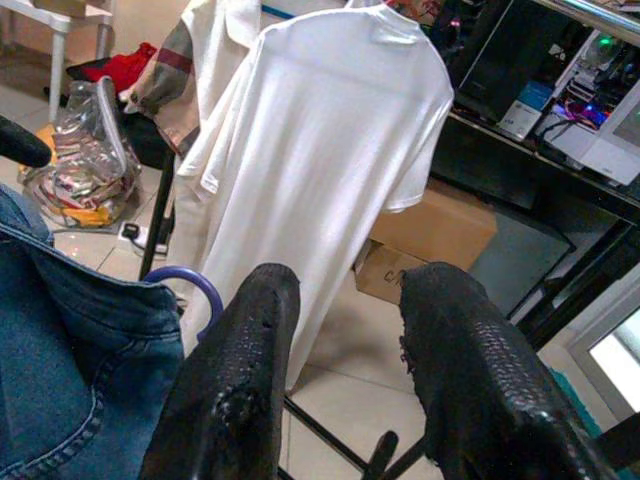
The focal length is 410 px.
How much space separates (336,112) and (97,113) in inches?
37.81

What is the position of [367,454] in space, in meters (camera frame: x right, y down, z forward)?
(0.106, 0.484, 0.882)

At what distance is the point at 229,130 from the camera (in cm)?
53.2

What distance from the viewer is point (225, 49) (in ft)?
1.69

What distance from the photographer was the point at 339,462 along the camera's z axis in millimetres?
841

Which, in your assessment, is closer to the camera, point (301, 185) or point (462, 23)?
point (301, 185)

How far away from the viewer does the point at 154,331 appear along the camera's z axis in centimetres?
21.6

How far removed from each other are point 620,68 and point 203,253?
1206mm

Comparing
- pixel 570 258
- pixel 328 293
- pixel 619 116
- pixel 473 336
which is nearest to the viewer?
pixel 473 336

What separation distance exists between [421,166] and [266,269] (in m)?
0.58

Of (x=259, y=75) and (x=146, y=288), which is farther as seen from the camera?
(x=259, y=75)

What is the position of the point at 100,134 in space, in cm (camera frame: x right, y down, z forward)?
(-64.9, -30.0, 117.7)

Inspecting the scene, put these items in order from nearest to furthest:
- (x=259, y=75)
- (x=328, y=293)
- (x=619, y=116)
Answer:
1. (x=259, y=75)
2. (x=328, y=293)
3. (x=619, y=116)

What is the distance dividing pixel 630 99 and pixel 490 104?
0.37m

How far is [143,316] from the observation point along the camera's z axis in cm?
20.9

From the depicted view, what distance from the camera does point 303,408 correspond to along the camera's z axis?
36.23 inches

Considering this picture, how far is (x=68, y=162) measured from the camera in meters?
1.09

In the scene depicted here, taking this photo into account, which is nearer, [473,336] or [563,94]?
[473,336]

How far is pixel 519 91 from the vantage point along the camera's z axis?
1041 mm

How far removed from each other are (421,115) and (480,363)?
580 millimetres

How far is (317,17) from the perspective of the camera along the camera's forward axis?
0.49 meters

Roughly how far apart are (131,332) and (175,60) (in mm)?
418

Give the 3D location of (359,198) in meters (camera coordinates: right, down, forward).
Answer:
(0.062, -0.059, 0.631)
